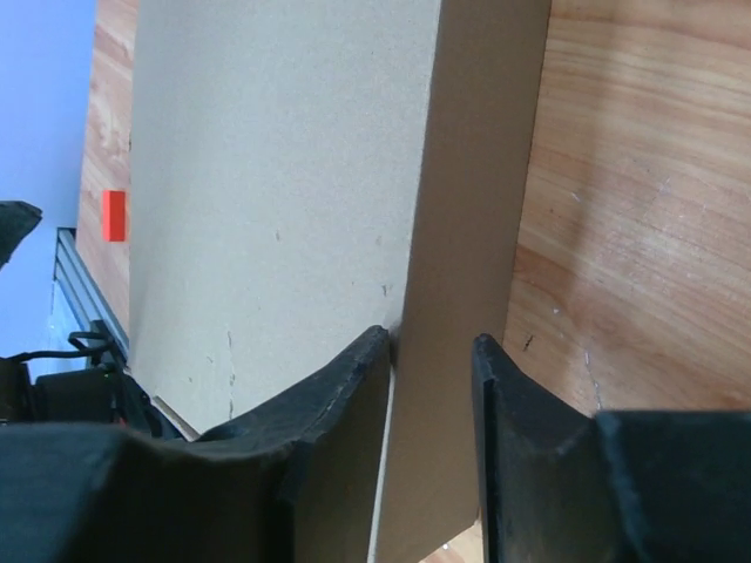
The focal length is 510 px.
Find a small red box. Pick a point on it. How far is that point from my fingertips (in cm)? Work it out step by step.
Where the fingertips would meet: pixel (430, 339), depth ≈ 14.9 cm
Small red box: pixel (114, 198), depth ≈ 48.8 cm
Ahead = object depth - fingertip depth = 48.8 - 14.9 = 33.9 cm
Right of the fingertips ≈ -32.2 cm
Down from the fingertips ≈ -9.6 cm
Straight-line distance = √(ahead² + right² + down²) = √(33.9² + (-32.2)² + (-9.6)²) = 47.7 cm
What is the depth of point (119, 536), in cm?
3.5
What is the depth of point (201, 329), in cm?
23.1
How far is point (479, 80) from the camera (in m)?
0.153
